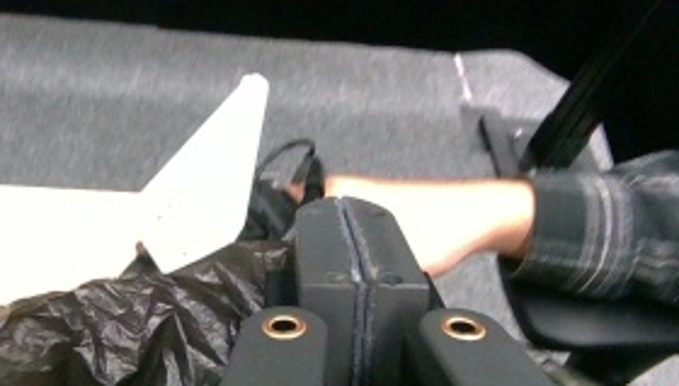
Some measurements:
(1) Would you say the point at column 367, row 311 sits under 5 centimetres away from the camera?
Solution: Nope
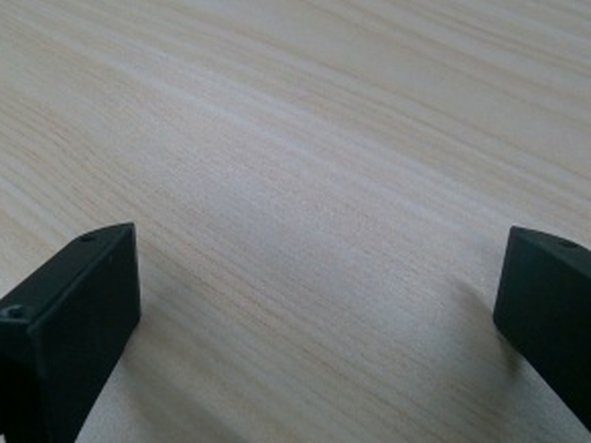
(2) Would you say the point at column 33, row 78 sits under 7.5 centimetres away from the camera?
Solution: Nope
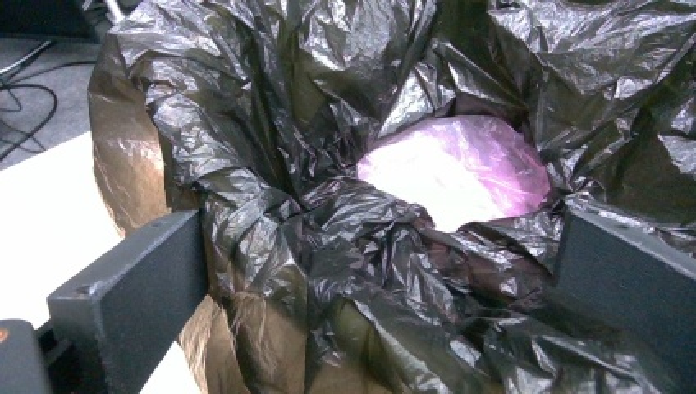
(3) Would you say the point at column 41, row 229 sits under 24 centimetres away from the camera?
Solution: Nope
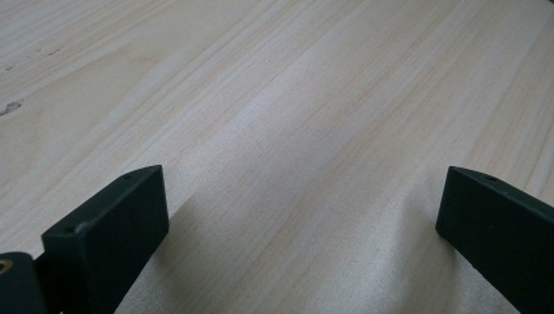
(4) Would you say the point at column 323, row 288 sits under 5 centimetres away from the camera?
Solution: Nope
